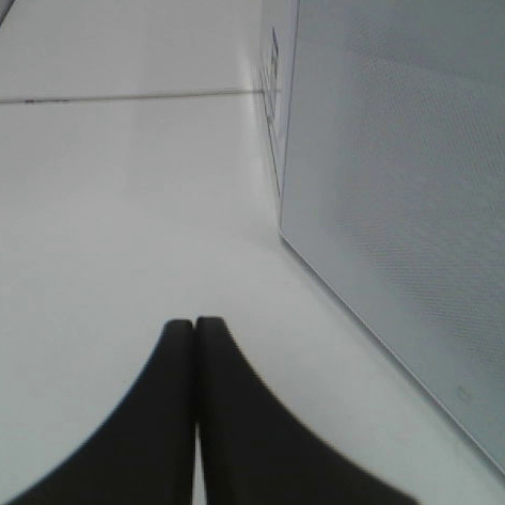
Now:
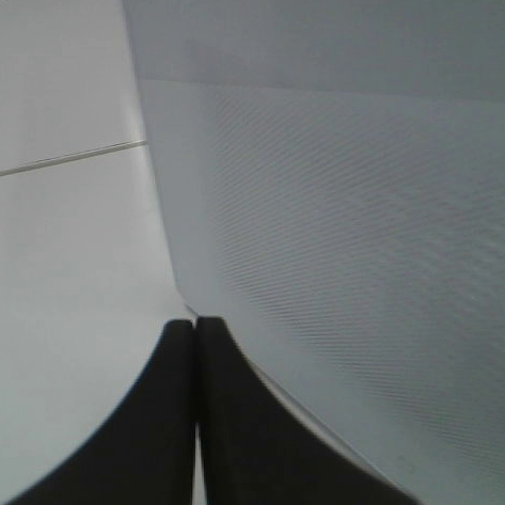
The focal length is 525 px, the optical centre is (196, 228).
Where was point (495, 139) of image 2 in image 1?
out of view
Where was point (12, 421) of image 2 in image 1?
[129, 302]
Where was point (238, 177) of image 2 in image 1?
[374, 134]
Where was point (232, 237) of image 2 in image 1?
[351, 185]
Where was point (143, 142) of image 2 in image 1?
[254, 90]
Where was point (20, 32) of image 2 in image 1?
out of view
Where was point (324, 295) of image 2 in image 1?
[428, 243]
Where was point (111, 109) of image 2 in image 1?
[228, 54]
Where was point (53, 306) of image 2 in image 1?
[166, 220]
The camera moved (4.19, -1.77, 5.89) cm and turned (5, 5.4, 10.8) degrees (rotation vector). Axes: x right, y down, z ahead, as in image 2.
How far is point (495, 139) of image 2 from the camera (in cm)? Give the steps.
In image 1: out of view, so can't triangulate
Depth ≈ 14.0 cm
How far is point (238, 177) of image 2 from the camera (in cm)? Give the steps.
In image 1: (374, 134)
Lens distortion: small
Corrected for the turn = (374, 134) rotated by (-5, -5.4, -10.8) degrees = (303, 156)
Disparity in x = 303 − 238 = 65 px
Pixels from centre = 303 − 196 = 107 px
Depth = (focal length × move right − pixels from centre × move ahead) / disparity = (525 × 4.19 − 107 × 5.89) / 65 = (2199.75 − 630.23) / 65 = 1569.52 / 65 = 24.1 cm
